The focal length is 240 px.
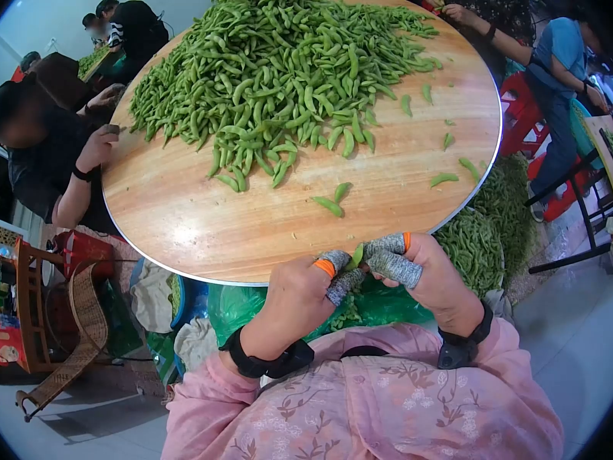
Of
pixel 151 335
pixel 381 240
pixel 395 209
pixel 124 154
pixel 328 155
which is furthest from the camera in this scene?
pixel 151 335

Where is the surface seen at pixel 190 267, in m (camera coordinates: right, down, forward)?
(-0.187, 0.062, 0.346)

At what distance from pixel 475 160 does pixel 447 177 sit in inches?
3.03

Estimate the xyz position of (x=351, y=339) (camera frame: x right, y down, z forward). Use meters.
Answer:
(0.073, 0.175, 0.343)

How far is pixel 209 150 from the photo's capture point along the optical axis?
40.0 cm

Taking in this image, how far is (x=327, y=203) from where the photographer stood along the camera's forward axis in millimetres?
334

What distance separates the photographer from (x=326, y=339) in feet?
1.31

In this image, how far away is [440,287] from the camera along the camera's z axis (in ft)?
0.62

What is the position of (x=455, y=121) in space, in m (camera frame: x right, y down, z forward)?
(0.277, -0.197, 0.336)

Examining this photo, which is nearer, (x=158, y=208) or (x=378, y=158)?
(x=378, y=158)

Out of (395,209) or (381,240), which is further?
(395,209)

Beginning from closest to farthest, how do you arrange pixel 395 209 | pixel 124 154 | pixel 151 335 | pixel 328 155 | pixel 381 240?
pixel 381 240
pixel 395 209
pixel 328 155
pixel 124 154
pixel 151 335

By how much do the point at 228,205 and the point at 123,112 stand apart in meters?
0.61

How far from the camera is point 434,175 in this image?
321mm

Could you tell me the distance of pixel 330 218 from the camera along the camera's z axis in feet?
1.08

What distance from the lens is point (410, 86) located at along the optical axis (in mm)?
367

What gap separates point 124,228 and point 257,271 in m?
0.33

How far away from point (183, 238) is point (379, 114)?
398 mm

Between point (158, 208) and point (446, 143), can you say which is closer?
point (446, 143)

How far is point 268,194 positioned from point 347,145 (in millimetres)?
144

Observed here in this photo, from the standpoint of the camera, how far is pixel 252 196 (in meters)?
0.36

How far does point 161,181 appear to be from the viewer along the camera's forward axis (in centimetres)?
40.3

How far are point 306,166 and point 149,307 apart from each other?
1.13 meters
